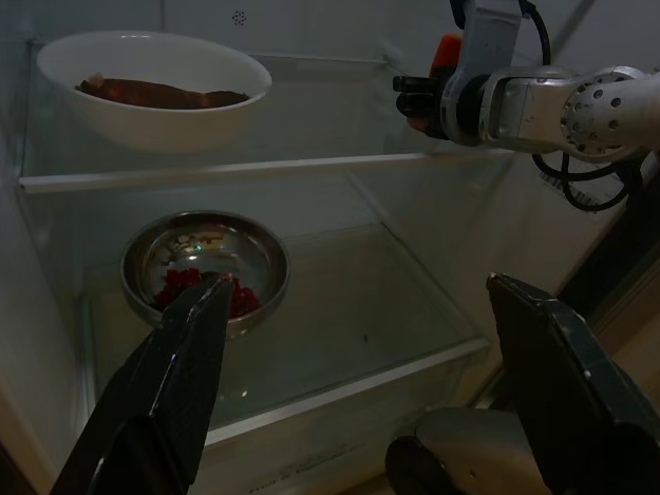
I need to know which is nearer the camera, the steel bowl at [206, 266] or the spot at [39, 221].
The spot at [39, 221].

